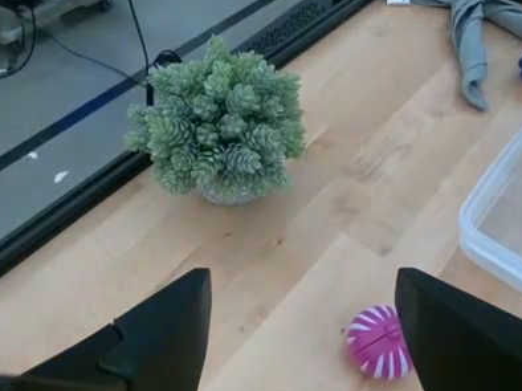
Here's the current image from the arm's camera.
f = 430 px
**Question:** Tap the bushy green plant on its left side, camera view. Does the bushy green plant end up closer or farther, relative to the magenta ball?
**Answer:** closer

**Question:** Is the magenta ball the wrong answer to 'which is more to the right in this image, the magenta ball or the bushy green plant?'
**Answer:** no

**Question:** If you crop this photo from the top edge downward, is the bushy green plant the last of the two to be cut away, compared with the magenta ball?
**Answer:** no

